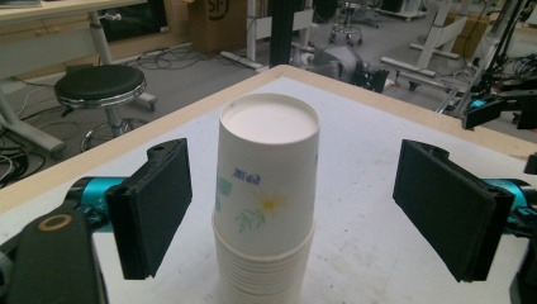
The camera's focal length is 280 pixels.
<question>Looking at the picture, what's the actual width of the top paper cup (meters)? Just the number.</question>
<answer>0.05</answer>
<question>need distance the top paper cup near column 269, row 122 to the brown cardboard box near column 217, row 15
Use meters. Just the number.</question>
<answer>2.52</answer>
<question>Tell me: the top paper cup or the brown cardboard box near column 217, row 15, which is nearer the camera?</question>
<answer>top paper cup</answer>
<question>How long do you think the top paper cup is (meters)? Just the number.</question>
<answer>0.10</answer>
